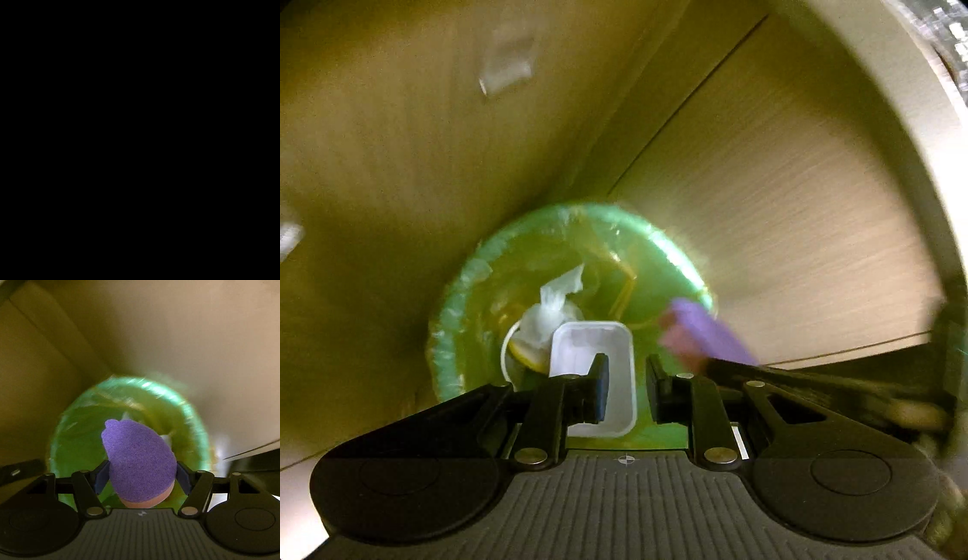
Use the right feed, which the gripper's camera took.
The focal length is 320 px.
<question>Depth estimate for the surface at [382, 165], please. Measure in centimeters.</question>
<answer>8.5 cm.</answer>
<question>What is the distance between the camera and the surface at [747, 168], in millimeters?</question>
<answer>231 mm.</answer>
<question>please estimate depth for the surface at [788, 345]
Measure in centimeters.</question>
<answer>35.0 cm.</answer>
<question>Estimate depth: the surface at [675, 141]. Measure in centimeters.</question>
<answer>24.9 cm.</answer>
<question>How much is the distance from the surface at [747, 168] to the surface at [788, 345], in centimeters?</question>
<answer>23.3 cm.</answer>
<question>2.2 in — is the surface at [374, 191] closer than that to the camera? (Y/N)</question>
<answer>N.</answer>
